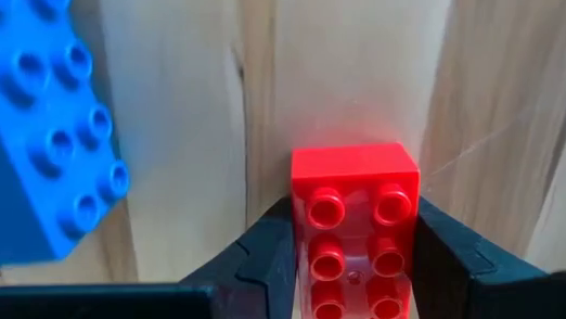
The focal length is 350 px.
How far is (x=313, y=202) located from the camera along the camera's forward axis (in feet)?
0.272

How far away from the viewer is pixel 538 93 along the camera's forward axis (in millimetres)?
97

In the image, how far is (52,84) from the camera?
0.083 m

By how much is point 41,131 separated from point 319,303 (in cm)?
7.6

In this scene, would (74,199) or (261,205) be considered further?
(261,205)

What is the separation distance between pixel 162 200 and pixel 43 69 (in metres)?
0.051

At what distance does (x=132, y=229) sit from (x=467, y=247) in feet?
0.332

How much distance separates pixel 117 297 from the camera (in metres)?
0.037

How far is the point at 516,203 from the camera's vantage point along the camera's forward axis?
0.372 feet

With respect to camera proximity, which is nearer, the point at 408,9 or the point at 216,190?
the point at 408,9

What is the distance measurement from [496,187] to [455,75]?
1.67 inches

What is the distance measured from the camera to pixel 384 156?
0.295 ft

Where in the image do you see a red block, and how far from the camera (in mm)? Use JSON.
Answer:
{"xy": [352, 238], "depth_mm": 88}

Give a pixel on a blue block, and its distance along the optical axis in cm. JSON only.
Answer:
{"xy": [37, 118], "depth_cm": 7.8}

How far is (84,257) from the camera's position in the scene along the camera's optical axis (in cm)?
12.5

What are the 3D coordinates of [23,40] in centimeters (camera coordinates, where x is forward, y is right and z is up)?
(7.5, -5.3, 2.4)

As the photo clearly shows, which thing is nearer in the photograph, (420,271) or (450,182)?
(420,271)

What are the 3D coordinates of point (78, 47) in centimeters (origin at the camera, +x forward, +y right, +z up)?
(8.9, -4.9, 2.7)

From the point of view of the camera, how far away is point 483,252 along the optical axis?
0.220 ft
